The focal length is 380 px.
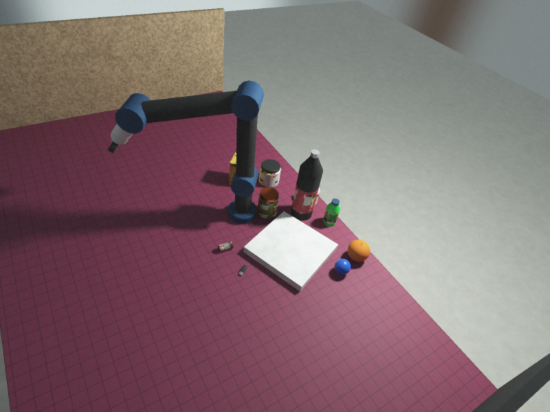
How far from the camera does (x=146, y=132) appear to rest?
71.41 inches

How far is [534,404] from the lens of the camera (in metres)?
1.915

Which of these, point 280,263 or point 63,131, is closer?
point 280,263

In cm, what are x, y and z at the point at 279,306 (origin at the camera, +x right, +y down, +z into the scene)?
(1.5, 32.9, 122.7)

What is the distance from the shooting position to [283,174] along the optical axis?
170.5 centimetres

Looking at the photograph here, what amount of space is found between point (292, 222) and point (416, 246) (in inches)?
58.06

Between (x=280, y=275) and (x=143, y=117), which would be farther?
(x=280, y=275)

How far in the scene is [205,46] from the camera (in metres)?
1.955

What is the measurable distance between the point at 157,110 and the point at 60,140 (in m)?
0.863

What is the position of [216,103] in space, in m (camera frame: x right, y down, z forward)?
(-0.173, -0.305, 1.115)

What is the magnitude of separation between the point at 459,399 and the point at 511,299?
1.603m

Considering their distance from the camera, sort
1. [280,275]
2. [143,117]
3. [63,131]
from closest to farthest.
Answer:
[143,117]
[280,275]
[63,131]

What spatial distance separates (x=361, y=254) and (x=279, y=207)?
39.8 cm

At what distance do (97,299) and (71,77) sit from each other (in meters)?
1.099

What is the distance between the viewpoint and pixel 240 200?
4.611ft

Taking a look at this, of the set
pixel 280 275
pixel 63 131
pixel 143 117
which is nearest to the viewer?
pixel 143 117

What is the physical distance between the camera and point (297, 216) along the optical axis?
4.937 ft

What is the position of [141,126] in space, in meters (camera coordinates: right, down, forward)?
(-0.392, -0.236, 1.107)

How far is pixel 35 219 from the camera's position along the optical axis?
1369mm

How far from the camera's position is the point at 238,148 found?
125.4 centimetres

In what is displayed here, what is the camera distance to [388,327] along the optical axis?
121.6cm

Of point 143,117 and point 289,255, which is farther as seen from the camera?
point 289,255

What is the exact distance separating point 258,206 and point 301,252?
10.42 inches
